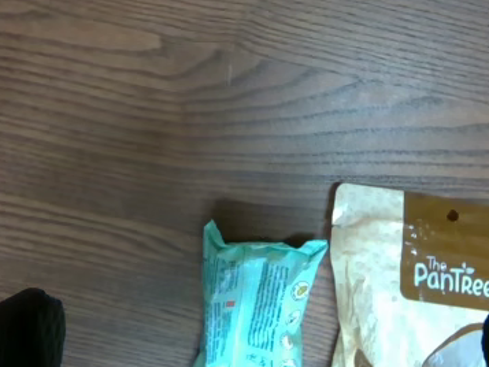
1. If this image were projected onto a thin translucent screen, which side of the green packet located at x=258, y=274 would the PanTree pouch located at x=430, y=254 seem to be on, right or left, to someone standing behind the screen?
left
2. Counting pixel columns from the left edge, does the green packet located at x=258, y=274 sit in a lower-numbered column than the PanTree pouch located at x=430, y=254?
yes
